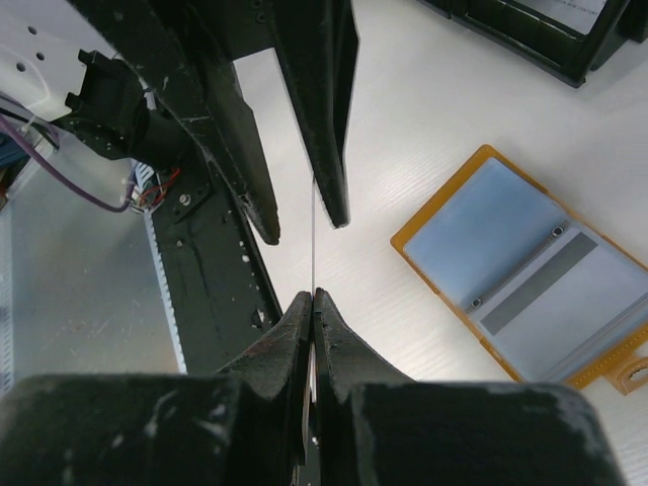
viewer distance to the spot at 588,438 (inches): 1.2
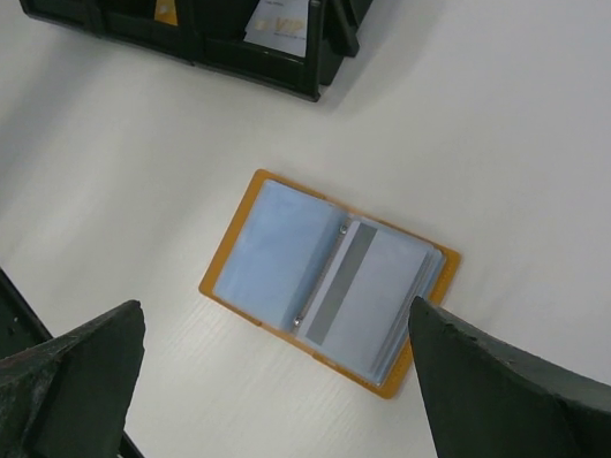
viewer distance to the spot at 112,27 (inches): 16.2
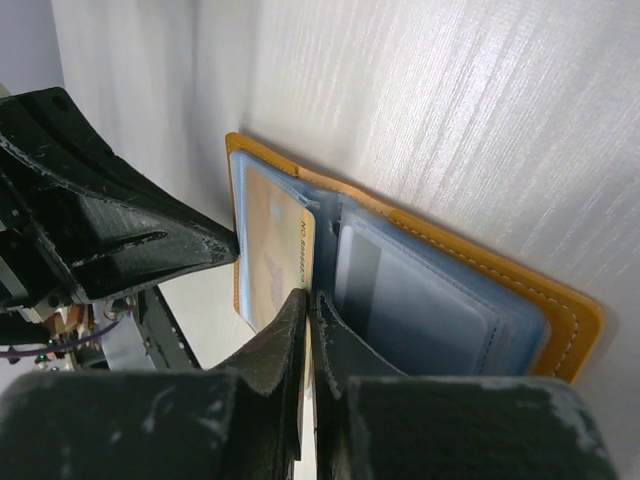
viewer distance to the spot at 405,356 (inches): 4.4
